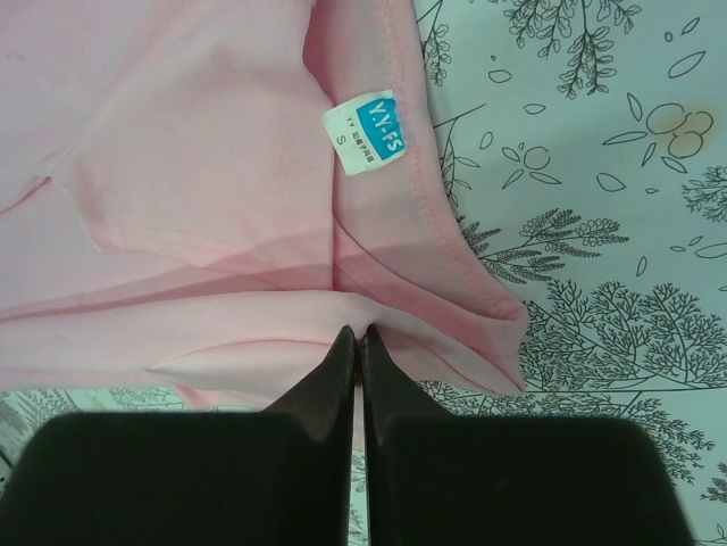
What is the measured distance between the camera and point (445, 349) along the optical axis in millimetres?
181

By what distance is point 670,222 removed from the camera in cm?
14.0

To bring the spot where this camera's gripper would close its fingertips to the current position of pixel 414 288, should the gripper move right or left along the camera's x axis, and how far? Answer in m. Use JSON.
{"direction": "right", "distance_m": 0.022}

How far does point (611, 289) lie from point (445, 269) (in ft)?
0.197

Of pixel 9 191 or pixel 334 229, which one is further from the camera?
pixel 9 191

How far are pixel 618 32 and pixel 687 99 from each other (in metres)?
0.027

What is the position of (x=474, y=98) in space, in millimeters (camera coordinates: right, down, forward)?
(37, -60, 147)

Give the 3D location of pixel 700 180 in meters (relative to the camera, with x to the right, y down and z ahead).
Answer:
(0.100, -0.029, 0.132)

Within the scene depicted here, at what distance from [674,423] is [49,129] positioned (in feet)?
1.083

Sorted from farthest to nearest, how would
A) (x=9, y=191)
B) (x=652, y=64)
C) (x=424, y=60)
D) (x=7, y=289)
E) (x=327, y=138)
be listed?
(x=7, y=289)
(x=9, y=191)
(x=327, y=138)
(x=424, y=60)
(x=652, y=64)

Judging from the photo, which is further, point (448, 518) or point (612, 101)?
point (612, 101)

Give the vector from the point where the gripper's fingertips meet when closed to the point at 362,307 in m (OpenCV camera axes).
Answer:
(0.001, -0.008, 0.020)

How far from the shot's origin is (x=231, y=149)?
196 mm

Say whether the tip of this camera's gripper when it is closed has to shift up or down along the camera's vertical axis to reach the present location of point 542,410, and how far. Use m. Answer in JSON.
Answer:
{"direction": "down", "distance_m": 0.038}

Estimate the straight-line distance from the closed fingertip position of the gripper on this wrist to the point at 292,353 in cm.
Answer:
5.4

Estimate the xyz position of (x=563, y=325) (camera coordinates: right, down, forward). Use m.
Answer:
(0.077, 0.018, 0.172)

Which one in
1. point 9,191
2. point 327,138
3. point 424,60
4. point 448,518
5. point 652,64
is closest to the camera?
point 448,518

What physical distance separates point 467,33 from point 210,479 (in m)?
0.148

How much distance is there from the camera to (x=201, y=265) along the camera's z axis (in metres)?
0.238

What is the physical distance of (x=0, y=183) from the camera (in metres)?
0.280

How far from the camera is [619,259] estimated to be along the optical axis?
15.2cm

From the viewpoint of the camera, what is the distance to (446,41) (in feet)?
0.469

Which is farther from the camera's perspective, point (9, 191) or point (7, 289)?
point (7, 289)

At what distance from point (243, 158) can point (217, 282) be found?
2.90 inches

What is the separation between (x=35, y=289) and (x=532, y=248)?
0.342m

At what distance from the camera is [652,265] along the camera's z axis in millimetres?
148

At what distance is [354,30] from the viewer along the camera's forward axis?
6.01 inches
